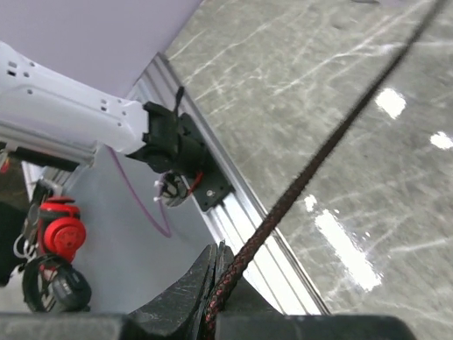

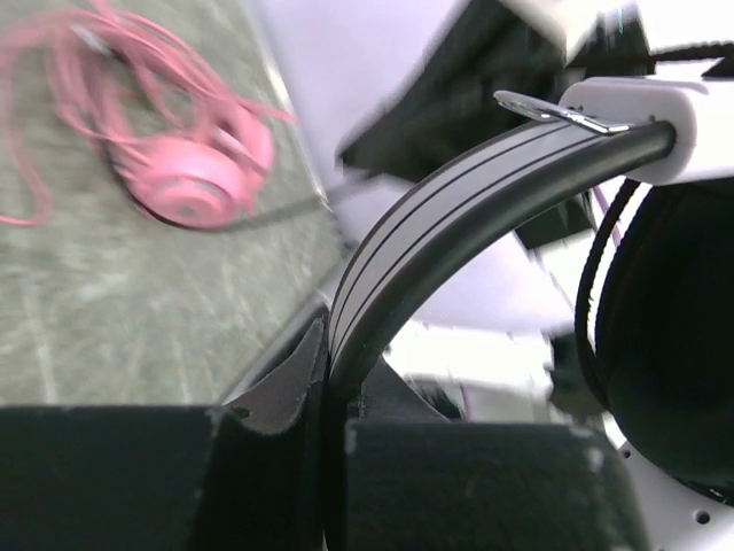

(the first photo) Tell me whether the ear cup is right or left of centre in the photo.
left
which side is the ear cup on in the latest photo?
left
